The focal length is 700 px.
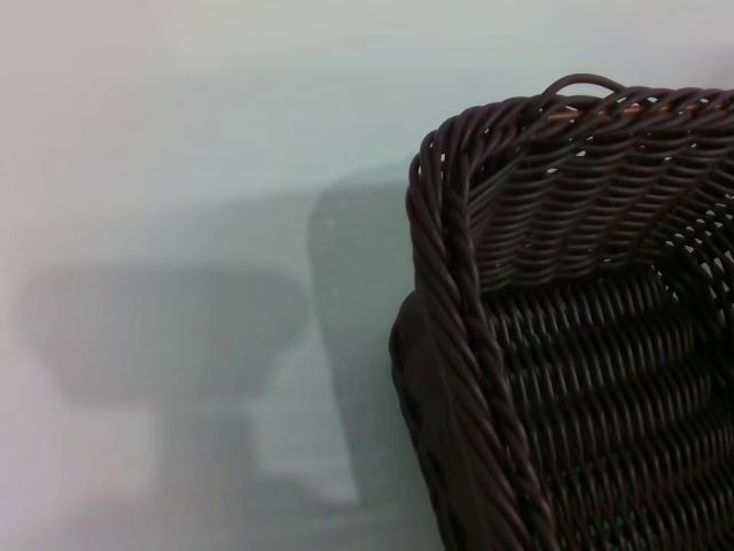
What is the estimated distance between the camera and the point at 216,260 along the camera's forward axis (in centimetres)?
34.5

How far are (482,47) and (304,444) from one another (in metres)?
0.264

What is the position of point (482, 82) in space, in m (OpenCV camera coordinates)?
(0.074, -0.118, 0.421)

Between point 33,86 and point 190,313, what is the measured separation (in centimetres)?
14.4

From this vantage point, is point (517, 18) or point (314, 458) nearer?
point (314, 458)

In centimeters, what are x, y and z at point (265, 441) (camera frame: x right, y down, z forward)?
(-4.3, 7.4, 32.0)

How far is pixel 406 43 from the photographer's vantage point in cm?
42.0

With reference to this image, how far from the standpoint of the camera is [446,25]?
16.96 inches

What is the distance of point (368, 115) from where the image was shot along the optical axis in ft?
1.297

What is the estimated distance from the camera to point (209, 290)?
0.339m

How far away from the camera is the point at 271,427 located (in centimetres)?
32.2

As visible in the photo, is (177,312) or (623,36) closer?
(177,312)

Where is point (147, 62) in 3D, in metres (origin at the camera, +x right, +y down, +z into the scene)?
(-0.113, -0.116, 0.377)

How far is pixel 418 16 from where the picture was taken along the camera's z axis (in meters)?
0.428

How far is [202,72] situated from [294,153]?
0.220 ft

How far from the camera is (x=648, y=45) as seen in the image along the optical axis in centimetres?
46.2

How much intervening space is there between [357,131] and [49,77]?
0.161 meters

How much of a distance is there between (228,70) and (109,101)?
0.215ft

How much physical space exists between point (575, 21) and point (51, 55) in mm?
315

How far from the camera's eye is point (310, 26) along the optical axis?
1.339ft
